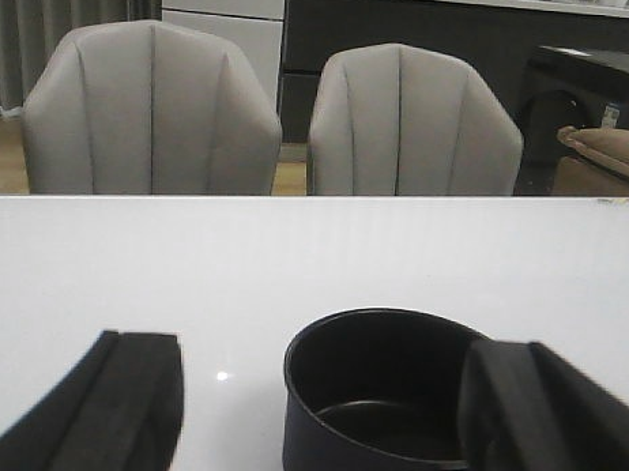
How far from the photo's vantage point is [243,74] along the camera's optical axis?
1.32m

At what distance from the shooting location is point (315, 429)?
1.316 feet

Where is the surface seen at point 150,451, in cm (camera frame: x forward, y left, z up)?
(9.4, 2.3, -3.0)

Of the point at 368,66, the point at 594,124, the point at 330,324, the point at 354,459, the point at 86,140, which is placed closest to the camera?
the point at 354,459

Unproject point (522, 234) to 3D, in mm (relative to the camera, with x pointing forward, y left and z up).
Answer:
(924, -288, 1)

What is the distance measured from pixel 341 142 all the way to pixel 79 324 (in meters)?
0.81

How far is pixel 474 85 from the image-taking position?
4.656 ft

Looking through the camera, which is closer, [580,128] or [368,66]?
[368,66]

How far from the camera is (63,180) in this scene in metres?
1.23

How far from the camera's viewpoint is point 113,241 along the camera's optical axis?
2.552 ft

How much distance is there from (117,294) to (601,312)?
1.697ft

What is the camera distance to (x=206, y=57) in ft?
4.34

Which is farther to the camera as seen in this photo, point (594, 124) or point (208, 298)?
point (594, 124)

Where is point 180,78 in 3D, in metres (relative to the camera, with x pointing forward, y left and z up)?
(1.321, 0.265, 0.311)

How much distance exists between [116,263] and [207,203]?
0.682 ft

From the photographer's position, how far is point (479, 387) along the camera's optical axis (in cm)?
10.5

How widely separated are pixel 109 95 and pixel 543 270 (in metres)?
0.87

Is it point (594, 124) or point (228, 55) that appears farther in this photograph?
point (594, 124)

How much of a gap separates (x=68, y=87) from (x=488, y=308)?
2.881 feet

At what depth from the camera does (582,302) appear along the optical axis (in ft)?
2.47

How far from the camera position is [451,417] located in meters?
0.51

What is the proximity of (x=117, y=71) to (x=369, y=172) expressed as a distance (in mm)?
543

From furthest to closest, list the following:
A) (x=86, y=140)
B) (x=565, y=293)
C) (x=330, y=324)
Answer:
(x=86, y=140) → (x=565, y=293) → (x=330, y=324)
